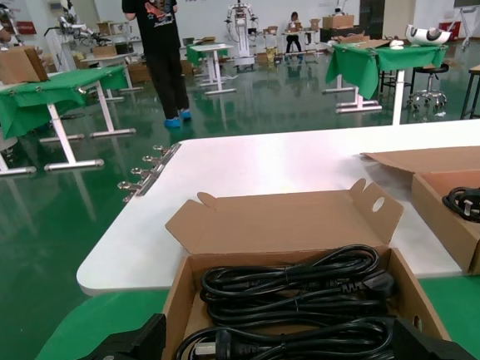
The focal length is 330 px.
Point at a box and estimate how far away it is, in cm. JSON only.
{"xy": [21, 64], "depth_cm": 251.2}
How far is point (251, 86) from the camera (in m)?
5.16
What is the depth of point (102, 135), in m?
3.50
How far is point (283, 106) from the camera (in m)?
3.98
